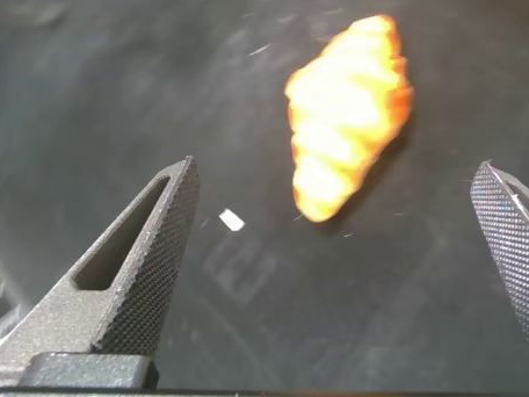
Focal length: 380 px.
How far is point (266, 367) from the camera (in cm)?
27.7
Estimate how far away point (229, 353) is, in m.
0.288
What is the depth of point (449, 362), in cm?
24.0
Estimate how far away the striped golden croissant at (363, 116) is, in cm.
27.1
